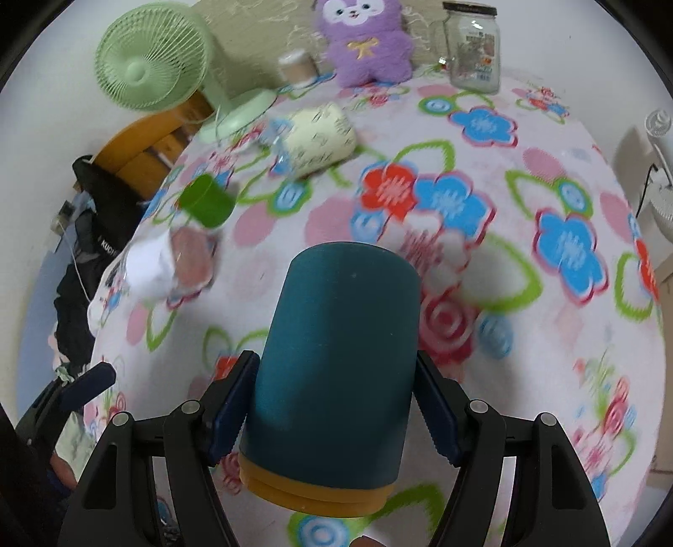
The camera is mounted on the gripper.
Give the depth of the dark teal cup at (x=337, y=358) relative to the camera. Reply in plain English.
It's 8.2 centimetres away.
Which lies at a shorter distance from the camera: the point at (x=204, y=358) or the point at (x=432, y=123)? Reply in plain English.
The point at (x=204, y=358).
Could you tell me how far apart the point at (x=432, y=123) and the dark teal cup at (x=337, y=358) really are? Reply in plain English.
It comes to 28.1 centimetres.
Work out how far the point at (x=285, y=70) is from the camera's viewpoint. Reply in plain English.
34.5 centimetres, roughly.
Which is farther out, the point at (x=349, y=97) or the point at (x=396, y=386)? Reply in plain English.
I think the point at (x=349, y=97).
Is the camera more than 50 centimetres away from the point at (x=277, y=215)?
no
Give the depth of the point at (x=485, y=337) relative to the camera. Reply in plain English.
The camera is 14.2 centimetres from the point at (x=485, y=337).
